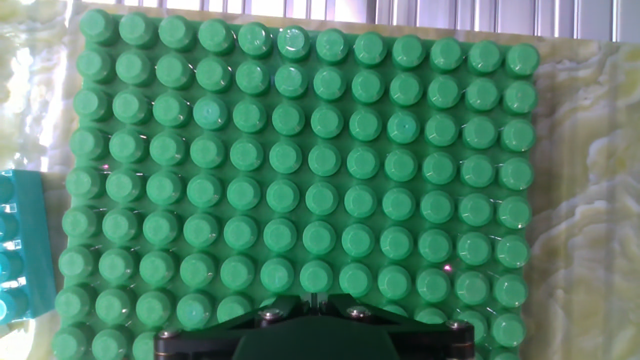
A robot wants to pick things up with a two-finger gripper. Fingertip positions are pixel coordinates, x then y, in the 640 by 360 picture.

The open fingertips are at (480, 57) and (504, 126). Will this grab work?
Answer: No

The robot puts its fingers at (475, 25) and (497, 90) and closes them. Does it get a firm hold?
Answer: Yes

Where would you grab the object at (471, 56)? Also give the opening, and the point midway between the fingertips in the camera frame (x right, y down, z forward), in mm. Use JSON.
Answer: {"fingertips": [[464, 36], [501, 81]], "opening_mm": 49, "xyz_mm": [135, -99, 382]}

